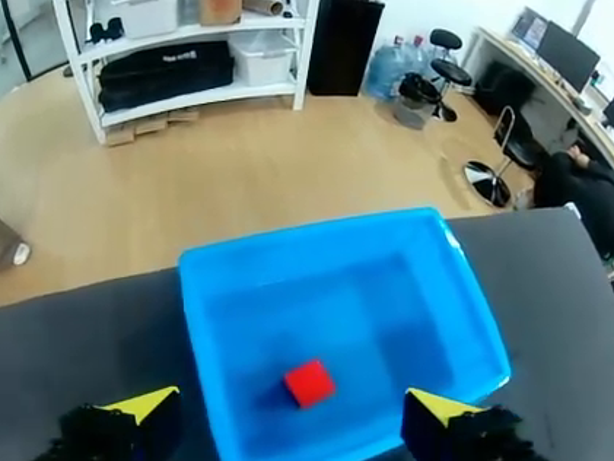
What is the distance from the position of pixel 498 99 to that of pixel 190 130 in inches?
92.49

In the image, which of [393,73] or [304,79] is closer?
[304,79]

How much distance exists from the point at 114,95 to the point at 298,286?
1.512 meters

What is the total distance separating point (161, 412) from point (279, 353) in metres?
0.169

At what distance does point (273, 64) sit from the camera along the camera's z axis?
4.617 feet

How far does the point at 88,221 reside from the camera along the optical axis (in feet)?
3.580

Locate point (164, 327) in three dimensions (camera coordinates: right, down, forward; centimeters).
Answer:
(-12.7, 8.3, 24.1)

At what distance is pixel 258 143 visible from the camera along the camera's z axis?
145.3 cm

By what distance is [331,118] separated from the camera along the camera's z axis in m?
1.663

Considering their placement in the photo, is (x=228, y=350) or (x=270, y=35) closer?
(x=228, y=350)

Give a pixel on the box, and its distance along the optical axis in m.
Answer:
(394,310), 0.278 m

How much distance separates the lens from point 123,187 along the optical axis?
3.968 ft

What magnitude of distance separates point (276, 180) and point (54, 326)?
3.821 feet

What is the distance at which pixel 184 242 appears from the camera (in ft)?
3.598

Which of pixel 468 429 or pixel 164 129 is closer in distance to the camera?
pixel 468 429

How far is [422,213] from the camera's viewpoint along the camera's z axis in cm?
25.7

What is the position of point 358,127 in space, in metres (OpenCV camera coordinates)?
(0.289, -0.588, 1.662)

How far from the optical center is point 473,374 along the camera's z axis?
22.3cm

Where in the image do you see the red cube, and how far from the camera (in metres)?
[307,384], 0.200 metres
